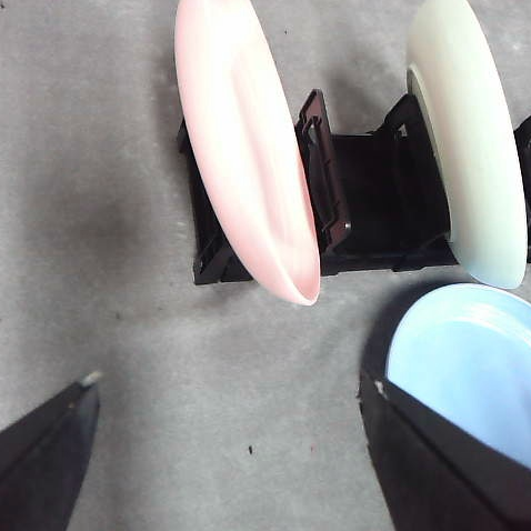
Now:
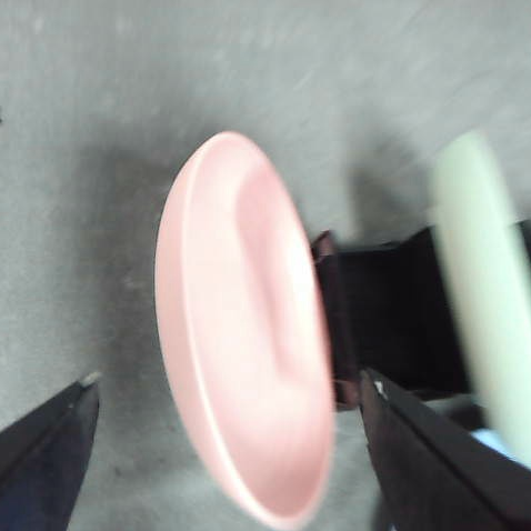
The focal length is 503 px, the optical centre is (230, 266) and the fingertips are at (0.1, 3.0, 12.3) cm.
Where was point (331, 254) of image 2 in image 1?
[321, 117]
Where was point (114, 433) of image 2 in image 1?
[114, 283]
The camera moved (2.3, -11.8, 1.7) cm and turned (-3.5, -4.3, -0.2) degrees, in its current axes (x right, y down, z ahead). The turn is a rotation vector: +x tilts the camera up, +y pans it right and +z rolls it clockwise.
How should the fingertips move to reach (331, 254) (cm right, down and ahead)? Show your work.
Same point in image 1: (321, 117)
Lens distortion: small
With the camera's turn undone = (321, 117) rotated by (3.5, 4.3, 0.2) degrees = (364, 80)
Shift in y = 80 - 254 = -174 px
Pixels from centre = 80 - 266 = -186 px
Depth = (focal length * move down - pixels from centre * move ahead) / shift = (503 * (-11.8) - (-186) * 1.7) / (-174) = (-5935.4 - (-316.2)) / (-174) = -5619.2 / (-174) = 32.3 cm
Right of the camera = (x - centre x) * depth / focal length = (331 - 230) * 32.3 / 503 = 6.5 cm
Down from the camera = (y - centre y) * depth / focal length = (254 - 266) * 32.3 / 503 = -0.8 cm
Offset = (right, down, depth) - fingertips = (6.5, -0.8, 32.3) - (0.1, 3.0, 12.3) = (6.4, -3.8, 20.0) cm
Between the fingers? no
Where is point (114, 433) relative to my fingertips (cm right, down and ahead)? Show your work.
Same point in image 1: (114, 283)
Lens distortion: small
With the camera's turn undone = (114, 283) rotated by (3.5, 4.3, 0.2) degrees = (153, 252)
Shift in y = 252 - 433 = -181 px
Pixels from centre = 252 - 266 = -14 px
Depth = (focal length * move down - pixels from centre * move ahead) / shift = (503 * (-11.8) - (-14) * 1.7) / (-181) = (-5935.4 - (-23.8)) / (-181) = -5911.6 / (-181) = 32.7 cm
Right of the camera = (x - centre x) * depth / focal length = (114 - 230) * 32.7 / 503 = -7.5 cm
Down from the camera = (y - centre y) * depth / focal length = (433 - 266) * 32.7 / 503 = 10.9 cm
Offset = (right, down, depth) - fingertips = (-7.5, 10.9, 32.7) - (0.1, 3.0, 12.3) = (-7.6, 7.9, 20.4) cm
Between the fingers? no
